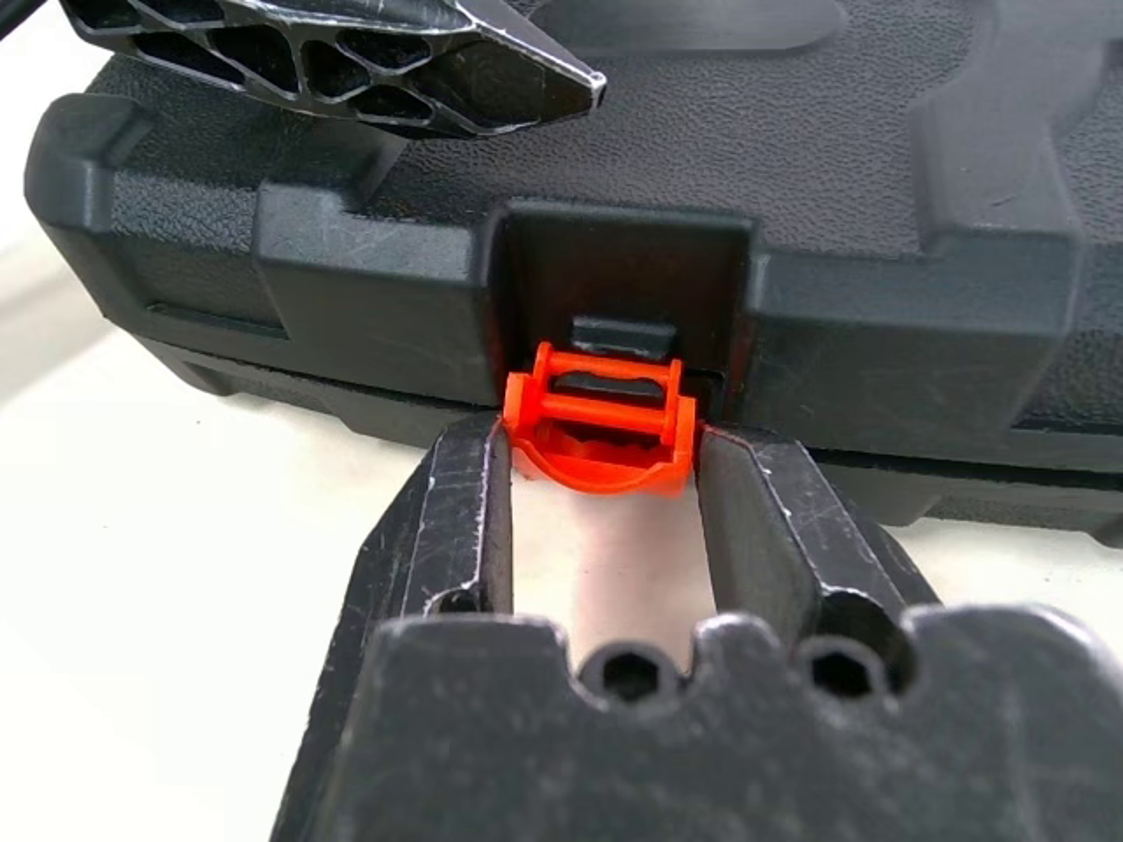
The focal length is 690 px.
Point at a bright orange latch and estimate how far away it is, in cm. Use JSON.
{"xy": [602, 446], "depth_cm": 10.9}
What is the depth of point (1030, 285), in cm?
7.7
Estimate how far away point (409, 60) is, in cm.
8.6
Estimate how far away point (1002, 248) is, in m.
0.08
